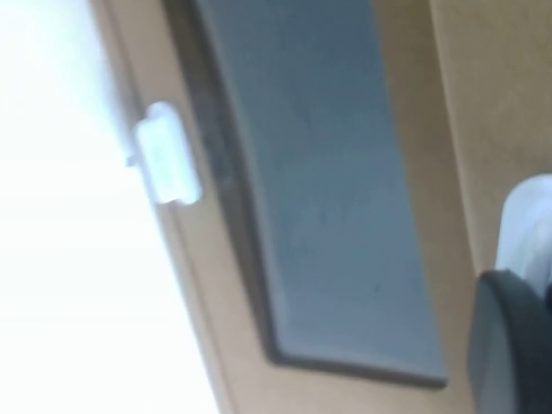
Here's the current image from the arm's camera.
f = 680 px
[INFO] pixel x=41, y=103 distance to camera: 22.6 cm
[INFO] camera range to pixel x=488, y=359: 11.0 cm
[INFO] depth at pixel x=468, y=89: 13.4 cm
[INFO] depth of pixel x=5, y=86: 21.9 cm
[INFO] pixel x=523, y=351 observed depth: 8.8 cm
